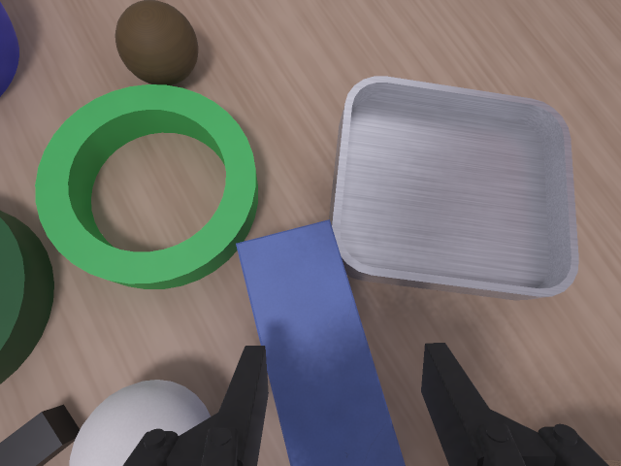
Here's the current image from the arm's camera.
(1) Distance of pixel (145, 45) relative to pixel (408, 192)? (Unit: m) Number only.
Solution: 0.160
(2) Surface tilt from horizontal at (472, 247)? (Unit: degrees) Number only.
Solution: 0
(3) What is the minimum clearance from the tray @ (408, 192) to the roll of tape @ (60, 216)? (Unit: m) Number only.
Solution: 0.041
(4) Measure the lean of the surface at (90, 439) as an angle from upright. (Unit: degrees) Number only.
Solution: 50
